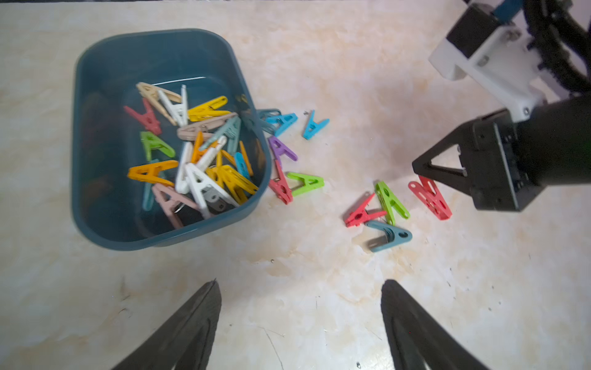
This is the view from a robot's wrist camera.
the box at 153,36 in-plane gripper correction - 0.178 m to the left, then 0.120 m up.
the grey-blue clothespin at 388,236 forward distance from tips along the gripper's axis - 0.133 m.
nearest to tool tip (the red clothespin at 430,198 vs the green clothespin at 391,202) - The green clothespin.
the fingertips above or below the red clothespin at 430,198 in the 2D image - Below.
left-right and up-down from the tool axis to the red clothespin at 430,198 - 0.178 m to the right, then 0.058 m down.
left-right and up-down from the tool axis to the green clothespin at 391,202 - 0.127 m to the right, then 0.062 m down.
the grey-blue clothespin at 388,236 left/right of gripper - Right.
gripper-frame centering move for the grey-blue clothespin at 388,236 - 0.113 m to the right, then 0.085 m down.
